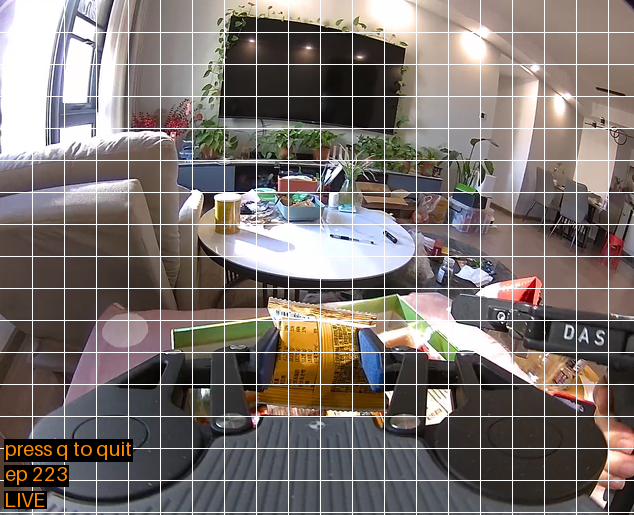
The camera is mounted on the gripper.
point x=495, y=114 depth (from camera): 2.99 m
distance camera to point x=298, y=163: 2.23 m
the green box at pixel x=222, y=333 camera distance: 0.28 m
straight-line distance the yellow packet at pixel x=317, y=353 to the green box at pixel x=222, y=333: 0.18 m
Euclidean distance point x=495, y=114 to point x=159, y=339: 4.21 m
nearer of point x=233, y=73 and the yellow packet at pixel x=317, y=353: the yellow packet at pixel x=317, y=353
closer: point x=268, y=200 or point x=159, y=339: point x=159, y=339
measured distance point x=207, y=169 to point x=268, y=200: 1.23 m
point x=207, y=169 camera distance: 2.08 m
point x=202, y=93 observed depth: 1.95 m
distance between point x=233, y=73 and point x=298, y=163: 0.94 m
